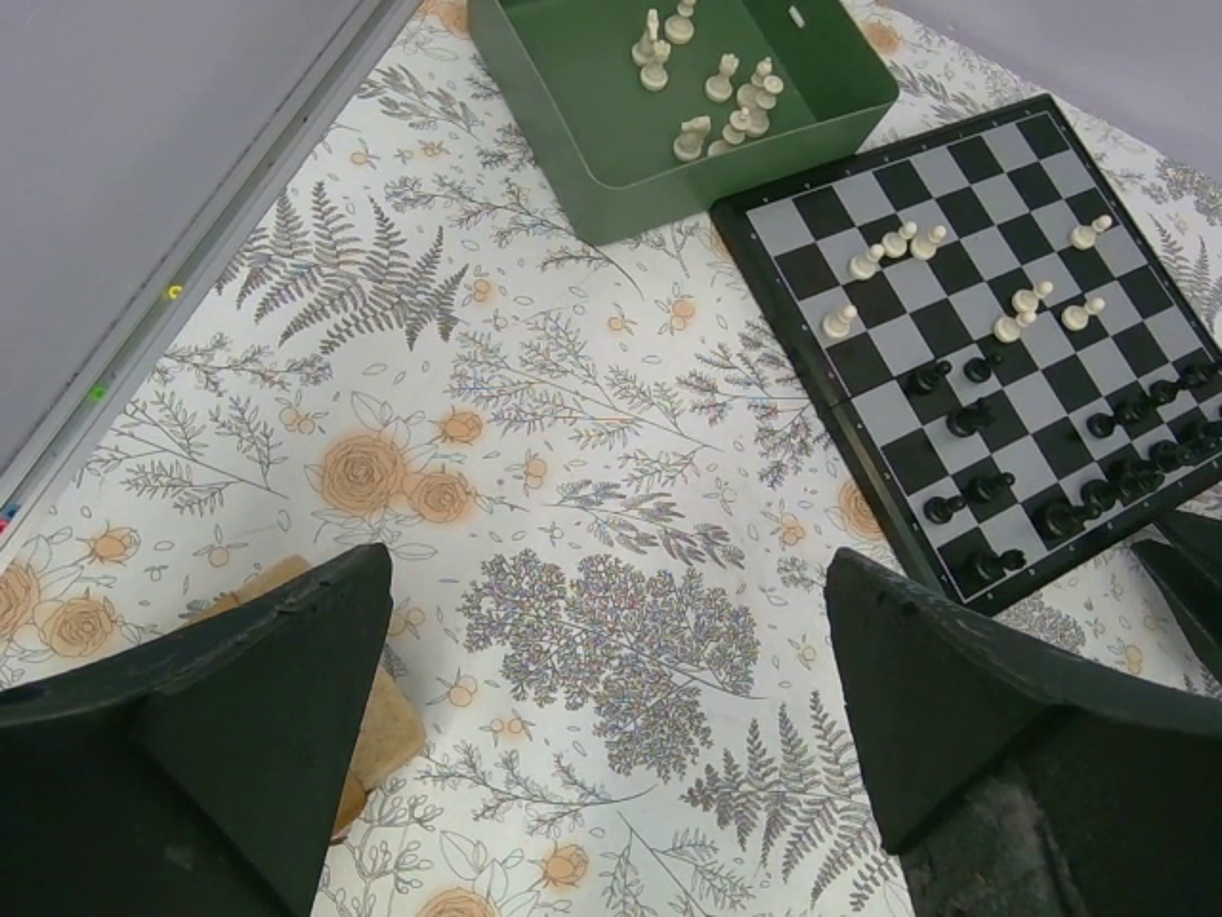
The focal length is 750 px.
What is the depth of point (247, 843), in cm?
9.1
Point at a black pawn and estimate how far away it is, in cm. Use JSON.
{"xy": [940, 507], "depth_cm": 41.2}
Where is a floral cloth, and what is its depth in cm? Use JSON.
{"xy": [575, 434], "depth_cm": 40.6}
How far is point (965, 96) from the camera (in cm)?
53.1
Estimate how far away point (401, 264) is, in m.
0.416
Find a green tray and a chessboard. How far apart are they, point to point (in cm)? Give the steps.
Green tray: at (558, 56), depth ≈ 47.1 cm
Chessboard: at (1003, 459), depth ≈ 43.2 cm
Difference in the image plane ≈ 36.7 cm
Depth difference = 47.1 - 43.2 = 3.9 cm
Straight-line distance = √(difference in the image plane² + depth difference²) = √(36.7² + 3.9²) = 36.9 cm
